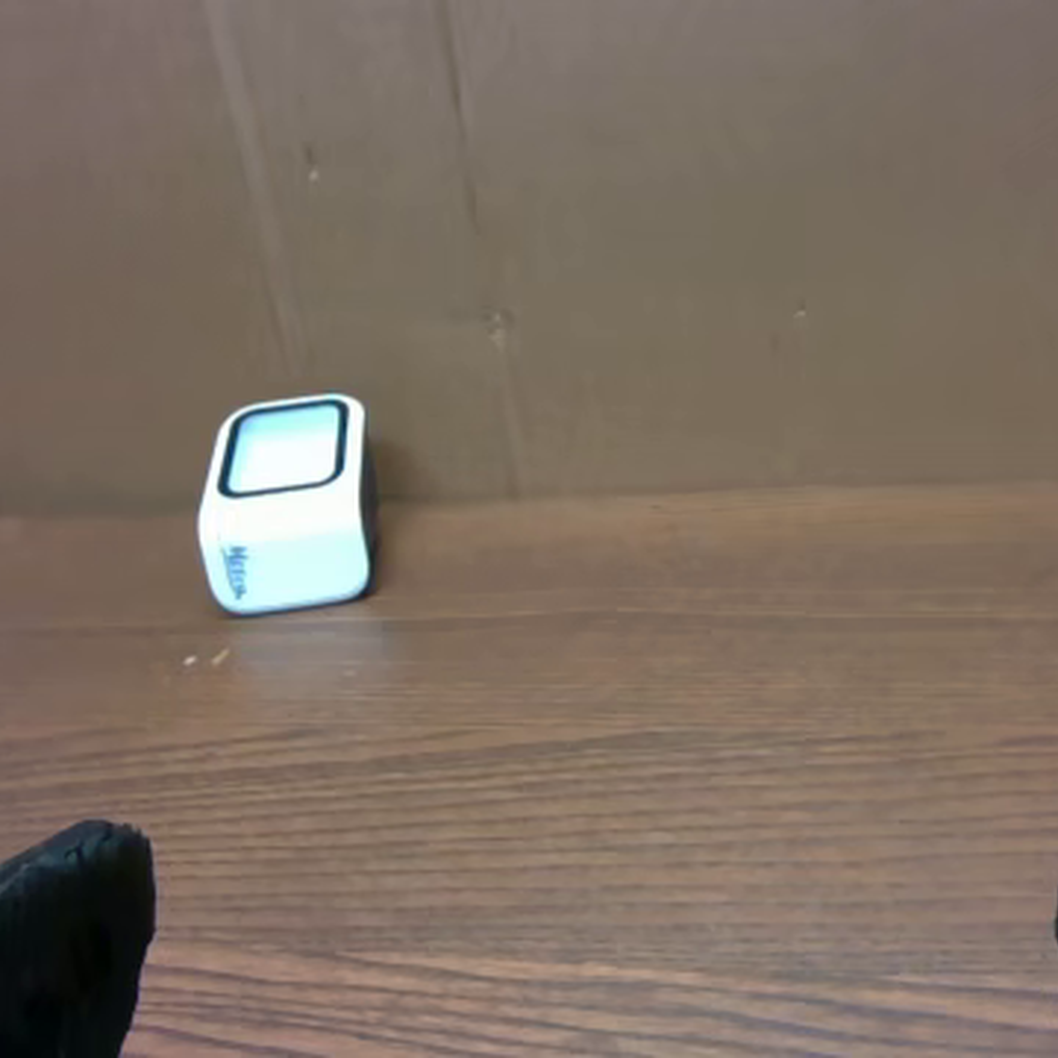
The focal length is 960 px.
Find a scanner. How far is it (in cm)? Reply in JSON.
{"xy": [289, 501], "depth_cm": 52.7}
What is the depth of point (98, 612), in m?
0.566
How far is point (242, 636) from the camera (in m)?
0.522
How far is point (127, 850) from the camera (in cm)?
9.2
